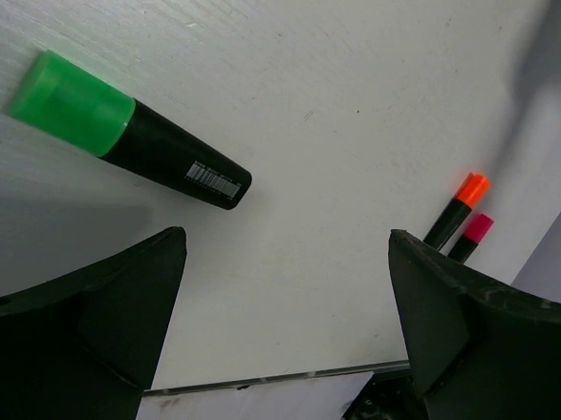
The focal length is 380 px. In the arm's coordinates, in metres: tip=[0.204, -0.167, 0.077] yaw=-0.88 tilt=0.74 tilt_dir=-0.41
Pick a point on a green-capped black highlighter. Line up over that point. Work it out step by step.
Green-capped black highlighter: pixel (130, 132)
Where the gripper would land: (221, 183)
Error right in the picture ≈ -0.035 m
Error up in the picture ≈ 0.037 m
Picture right, in the arm's axes = (cos(yaw), sin(yaw)) = (cos(-0.88), sin(-0.88)) = (0.637, -0.771)
Picture up, in the arm's axes = (-sin(yaw), cos(yaw)) = (0.771, 0.637)
Move = error right × picture right + error up × picture up = -0.035 × (0.637, -0.771) + 0.037 × (0.771, 0.637) = (0.006, 0.051) m
Target = tip + move = (0.204, -0.167) + (0.006, 0.051) = (0.210, -0.116) m
Distance to move = √(0.006² + 0.051²) = 0.051 m
Lined up to begin with (within 0.02 m)? 0.051 ≥ 0.02, so no
